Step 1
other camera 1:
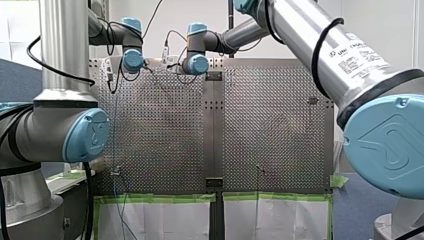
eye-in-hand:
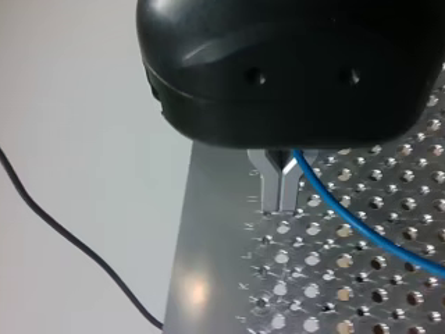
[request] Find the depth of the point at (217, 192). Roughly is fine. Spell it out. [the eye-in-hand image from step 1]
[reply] Thirty centimetres
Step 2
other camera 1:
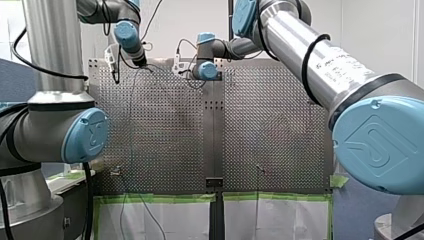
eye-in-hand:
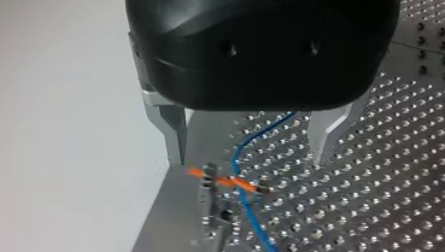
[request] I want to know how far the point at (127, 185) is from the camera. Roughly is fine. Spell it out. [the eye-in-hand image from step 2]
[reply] Thirty-five centimetres
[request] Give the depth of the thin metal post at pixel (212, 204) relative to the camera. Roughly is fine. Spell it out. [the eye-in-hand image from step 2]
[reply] Twenty centimetres
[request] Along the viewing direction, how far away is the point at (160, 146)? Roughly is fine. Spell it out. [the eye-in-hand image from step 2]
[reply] Thirty-eight centimetres
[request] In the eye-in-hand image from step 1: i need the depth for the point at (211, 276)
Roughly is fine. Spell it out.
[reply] Twenty-eight centimetres
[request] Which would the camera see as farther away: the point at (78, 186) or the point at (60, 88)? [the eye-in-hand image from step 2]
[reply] The point at (60, 88)
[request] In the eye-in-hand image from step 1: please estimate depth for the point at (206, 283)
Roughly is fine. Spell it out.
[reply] Twenty-seven centimetres
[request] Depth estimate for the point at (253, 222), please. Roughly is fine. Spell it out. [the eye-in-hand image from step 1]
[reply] Twenty-nine centimetres
